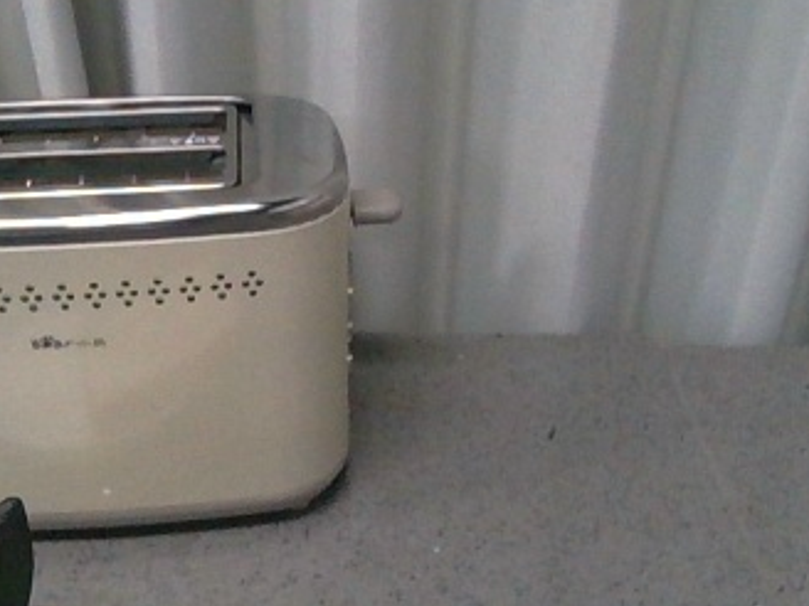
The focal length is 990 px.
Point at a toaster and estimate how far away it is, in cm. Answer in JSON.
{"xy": [77, 304], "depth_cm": 42.3}
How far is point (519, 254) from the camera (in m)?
0.666
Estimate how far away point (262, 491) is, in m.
0.492
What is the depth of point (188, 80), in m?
0.611
